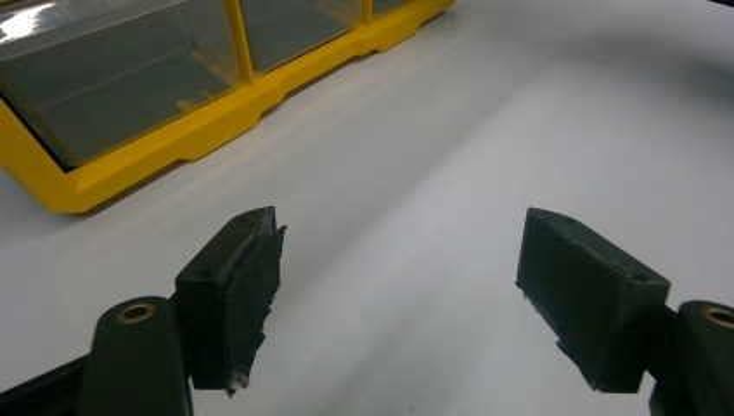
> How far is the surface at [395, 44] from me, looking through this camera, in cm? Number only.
34.4
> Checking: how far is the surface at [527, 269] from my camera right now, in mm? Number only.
101
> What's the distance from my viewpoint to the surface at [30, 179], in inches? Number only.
7.2
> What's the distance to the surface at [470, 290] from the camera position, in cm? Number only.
20.1
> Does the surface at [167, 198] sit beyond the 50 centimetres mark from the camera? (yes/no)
No.
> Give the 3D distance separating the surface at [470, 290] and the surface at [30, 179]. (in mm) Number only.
228
